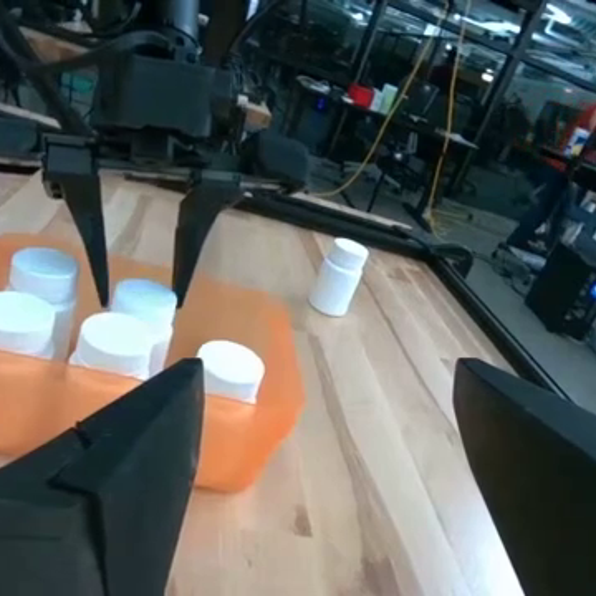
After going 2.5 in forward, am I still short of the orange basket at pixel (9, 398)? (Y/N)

Y

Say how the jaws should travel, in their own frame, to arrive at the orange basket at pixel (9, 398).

13.8 cm to the left; 7.3 cm down; 11.6 cm forward.

